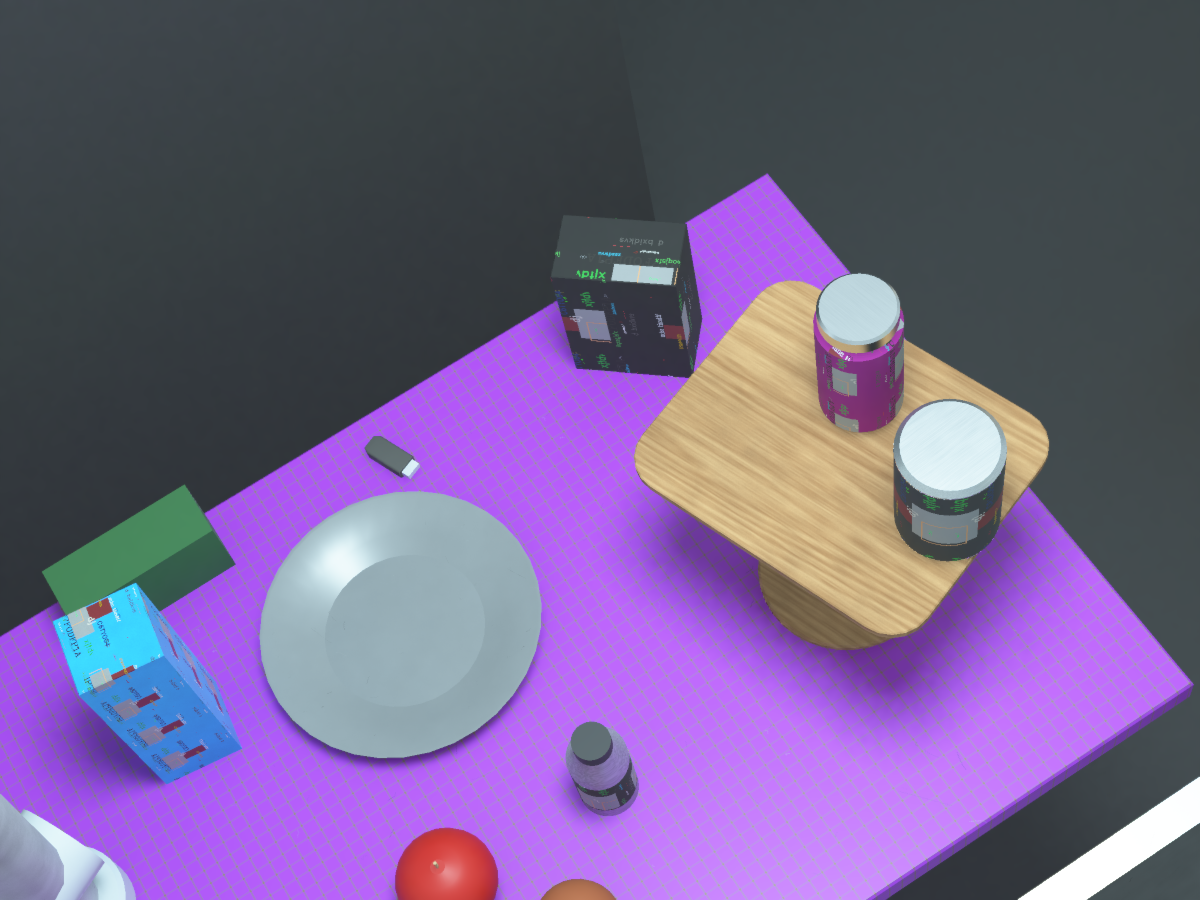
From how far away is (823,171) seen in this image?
9.610 ft

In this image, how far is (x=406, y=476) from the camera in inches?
71.41

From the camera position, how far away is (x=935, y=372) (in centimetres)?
155.7

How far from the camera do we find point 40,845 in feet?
4.858

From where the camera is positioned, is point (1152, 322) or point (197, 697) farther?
point (1152, 322)

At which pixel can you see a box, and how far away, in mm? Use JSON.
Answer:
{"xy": [146, 684], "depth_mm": 1568}

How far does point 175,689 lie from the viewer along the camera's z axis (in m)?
1.593

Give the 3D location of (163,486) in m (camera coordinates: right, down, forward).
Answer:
(-0.470, 0.039, 2.303)

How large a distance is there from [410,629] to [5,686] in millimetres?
344

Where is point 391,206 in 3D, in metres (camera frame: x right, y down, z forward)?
(-0.209, -0.244, 2.146)

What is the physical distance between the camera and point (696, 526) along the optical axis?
176.5 cm

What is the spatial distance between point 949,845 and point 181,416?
0.982 m

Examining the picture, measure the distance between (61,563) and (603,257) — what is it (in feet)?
1.664

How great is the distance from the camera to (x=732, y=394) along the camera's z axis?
61.82 inches

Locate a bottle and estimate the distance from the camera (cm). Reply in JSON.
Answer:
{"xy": [602, 769], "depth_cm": 158.6}

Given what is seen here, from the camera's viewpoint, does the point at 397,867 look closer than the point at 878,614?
No

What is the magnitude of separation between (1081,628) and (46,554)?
3.731 feet

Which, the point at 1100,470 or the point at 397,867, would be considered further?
the point at 1100,470

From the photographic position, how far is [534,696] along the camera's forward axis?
5.629 ft
